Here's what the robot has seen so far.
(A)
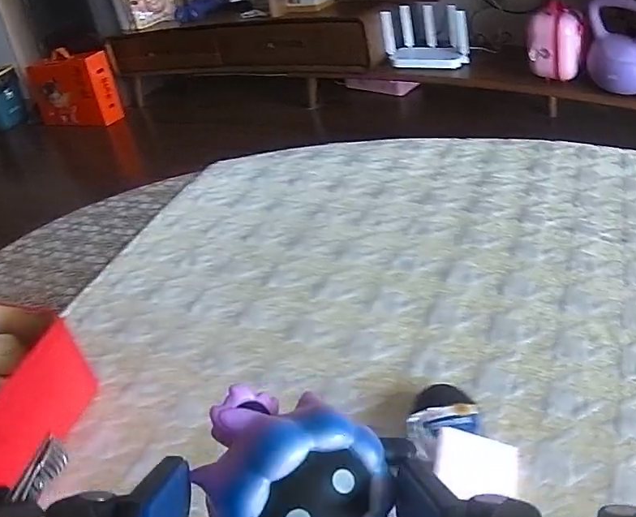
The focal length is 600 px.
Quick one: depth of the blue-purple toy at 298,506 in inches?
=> 4.9 inches
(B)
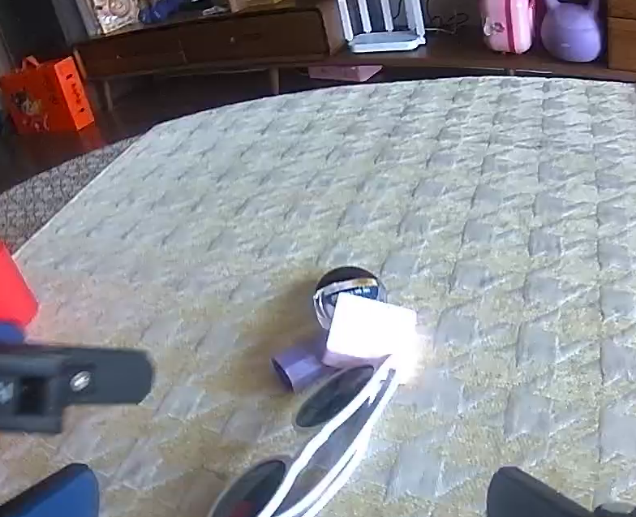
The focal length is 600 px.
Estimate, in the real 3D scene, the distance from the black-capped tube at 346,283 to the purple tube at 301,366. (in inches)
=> 2.4 inches
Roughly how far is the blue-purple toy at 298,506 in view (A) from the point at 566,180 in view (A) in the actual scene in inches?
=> 18.3 inches
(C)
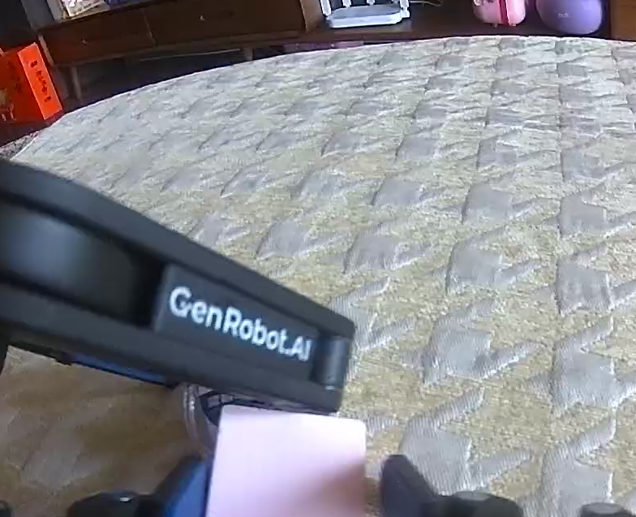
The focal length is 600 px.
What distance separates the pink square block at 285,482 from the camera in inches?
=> 5.0 inches
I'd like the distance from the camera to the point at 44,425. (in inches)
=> 8.3 inches
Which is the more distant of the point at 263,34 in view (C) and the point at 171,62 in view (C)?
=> The point at 171,62 in view (C)
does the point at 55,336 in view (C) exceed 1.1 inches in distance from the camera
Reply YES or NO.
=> YES
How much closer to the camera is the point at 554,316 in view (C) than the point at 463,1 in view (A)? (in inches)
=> 62.4 inches
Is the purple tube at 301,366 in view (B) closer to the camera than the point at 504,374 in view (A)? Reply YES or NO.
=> YES
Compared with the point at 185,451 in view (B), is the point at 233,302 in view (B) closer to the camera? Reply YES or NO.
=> NO
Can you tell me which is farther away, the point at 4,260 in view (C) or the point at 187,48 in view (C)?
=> The point at 187,48 in view (C)
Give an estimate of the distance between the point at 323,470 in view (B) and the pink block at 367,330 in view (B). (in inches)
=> 3.0 inches
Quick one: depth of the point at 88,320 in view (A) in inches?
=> 18.0 inches
